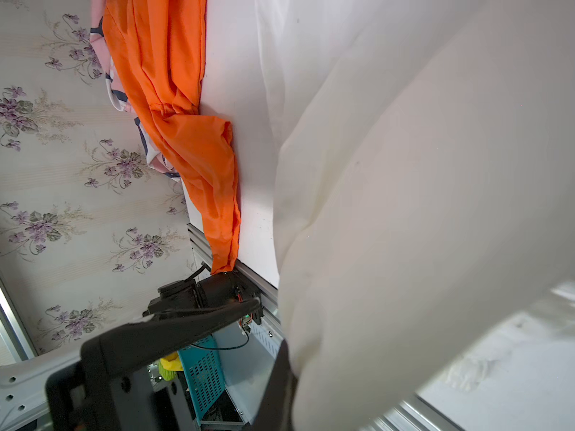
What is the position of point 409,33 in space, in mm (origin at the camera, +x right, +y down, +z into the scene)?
(66, -91, 127)

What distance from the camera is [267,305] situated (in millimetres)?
378

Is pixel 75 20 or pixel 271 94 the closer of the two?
pixel 271 94

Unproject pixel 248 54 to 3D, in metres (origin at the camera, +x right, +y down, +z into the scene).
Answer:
(-0.041, -0.160, 0.257)

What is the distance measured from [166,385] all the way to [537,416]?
0.743 feet

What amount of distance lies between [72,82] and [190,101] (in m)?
0.357

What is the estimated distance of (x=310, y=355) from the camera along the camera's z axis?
0.073 metres

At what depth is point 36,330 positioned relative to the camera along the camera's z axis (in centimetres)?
56.8

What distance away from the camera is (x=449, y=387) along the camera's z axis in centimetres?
17.2

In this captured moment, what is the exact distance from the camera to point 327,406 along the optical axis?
0.063 metres

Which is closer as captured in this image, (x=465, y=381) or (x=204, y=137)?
(x=465, y=381)

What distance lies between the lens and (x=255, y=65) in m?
0.252

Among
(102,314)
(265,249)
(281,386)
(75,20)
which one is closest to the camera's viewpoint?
(281,386)

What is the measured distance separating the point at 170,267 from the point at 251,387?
38.7 centimetres

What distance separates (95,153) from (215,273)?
1.356 feet

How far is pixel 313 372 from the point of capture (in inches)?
2.78

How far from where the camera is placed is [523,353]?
132mm
